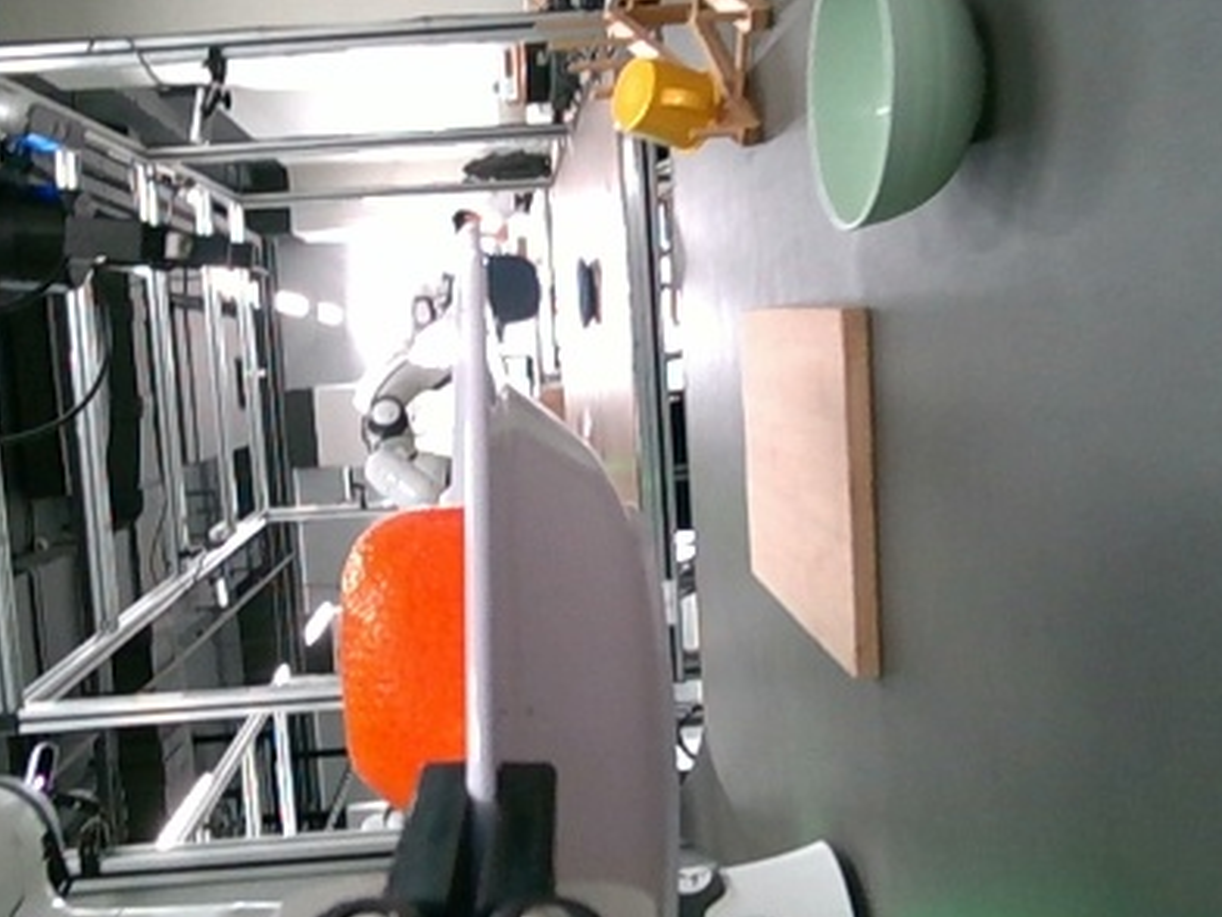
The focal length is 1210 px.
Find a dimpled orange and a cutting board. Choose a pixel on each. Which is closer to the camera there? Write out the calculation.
Dimpled orange: at (403, 569), depth ≈ 23.0 cm
Cutting board: at (805, 357), depth ≈ 85.0 cm
Depths: 23.0 < 85.0
Answer: dimpled orange
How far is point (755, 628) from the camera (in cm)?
116.6
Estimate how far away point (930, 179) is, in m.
0.55
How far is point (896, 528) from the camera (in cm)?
72.1
